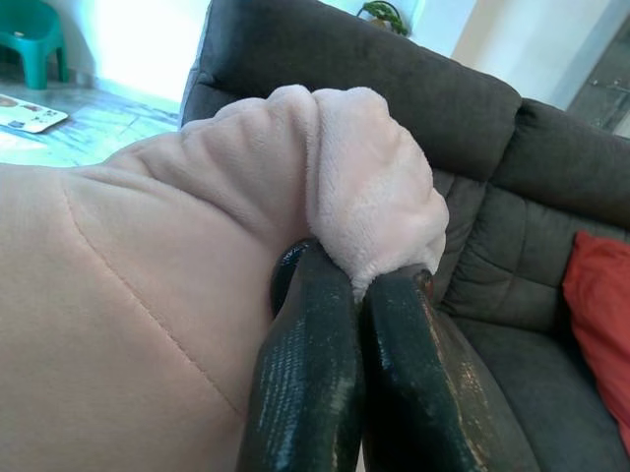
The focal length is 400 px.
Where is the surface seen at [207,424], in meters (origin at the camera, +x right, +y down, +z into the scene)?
(-0.022, 0.039, 0.079)

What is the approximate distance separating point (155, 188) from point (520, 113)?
39.89 inches

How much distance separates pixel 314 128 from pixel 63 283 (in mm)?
68

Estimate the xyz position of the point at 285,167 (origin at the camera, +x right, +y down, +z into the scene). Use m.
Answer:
(-0.008, -0.017, 0.105)

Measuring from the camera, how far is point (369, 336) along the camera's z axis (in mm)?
64

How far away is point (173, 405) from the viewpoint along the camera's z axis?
7.8 cm

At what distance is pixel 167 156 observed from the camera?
0.364 ft

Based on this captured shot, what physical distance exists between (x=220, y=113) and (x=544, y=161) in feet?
3.267

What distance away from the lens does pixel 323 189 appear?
0.092 metres

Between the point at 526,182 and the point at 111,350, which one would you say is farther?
the point at 526,182

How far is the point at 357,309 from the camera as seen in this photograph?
7.2cm

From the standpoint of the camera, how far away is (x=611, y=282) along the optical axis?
949 mm

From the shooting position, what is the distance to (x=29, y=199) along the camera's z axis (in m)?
0.089

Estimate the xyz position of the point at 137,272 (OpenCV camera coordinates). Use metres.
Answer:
(-0.040, 0.009, 0.088)

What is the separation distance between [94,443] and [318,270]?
0.051 m

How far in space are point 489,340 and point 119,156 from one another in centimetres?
97.0

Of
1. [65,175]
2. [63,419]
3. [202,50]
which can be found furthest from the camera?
[202,50]

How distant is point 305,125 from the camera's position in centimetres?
10.5

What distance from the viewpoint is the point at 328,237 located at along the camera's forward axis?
84 mm

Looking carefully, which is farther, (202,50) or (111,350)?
(202,50)

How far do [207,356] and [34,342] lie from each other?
3.2 cm

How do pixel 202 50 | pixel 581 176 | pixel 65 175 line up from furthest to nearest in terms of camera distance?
pixel 581 176, pixel 202 50, pixel 65 175

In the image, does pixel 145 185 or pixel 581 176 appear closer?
pixel 145 185
